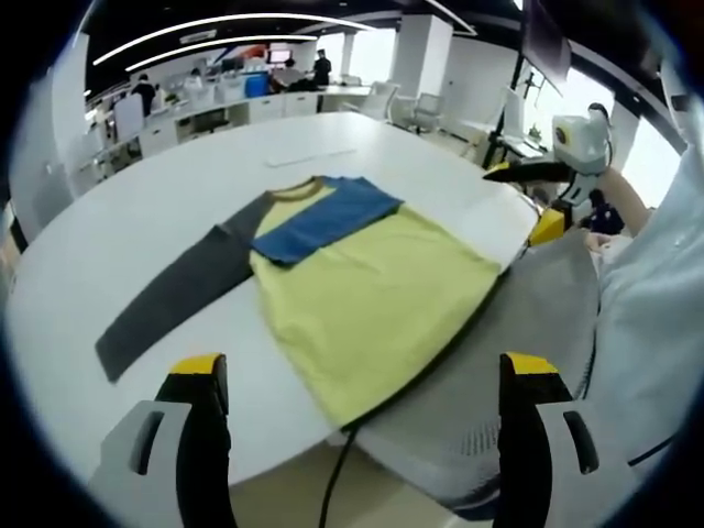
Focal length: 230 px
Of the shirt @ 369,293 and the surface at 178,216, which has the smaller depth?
The shirt @ 369,293.
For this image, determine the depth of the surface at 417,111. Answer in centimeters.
I'd say 318cm.
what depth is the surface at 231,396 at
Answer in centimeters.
19cm from the camera.
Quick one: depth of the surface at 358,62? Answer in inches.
Somewhere near 176in.
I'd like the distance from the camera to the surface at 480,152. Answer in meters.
The surface at 480,152 sits about 1.98m away.
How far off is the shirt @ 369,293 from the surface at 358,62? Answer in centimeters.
Straight line: 659cm.
